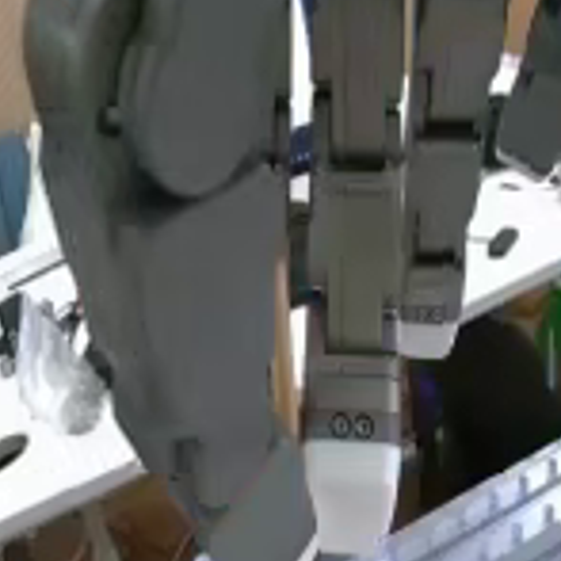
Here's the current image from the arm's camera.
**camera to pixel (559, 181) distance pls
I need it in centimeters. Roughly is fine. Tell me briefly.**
The camera sees pixel (559, 181) at a depth of 87 cm.

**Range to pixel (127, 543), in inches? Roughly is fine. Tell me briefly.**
Pixel (127, 543) lies at roughly 62 in from the camera.

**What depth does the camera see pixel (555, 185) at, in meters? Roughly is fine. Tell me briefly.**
The estimated depth of pixel (555, 185) from the camera is 0.86 m.

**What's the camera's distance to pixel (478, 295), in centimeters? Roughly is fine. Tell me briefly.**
Seen from the camera, pixel (478, 295) lies at a depth of 66 cm.

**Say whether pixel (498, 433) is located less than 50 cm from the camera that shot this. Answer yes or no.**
no

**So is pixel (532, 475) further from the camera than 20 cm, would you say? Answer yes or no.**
yes

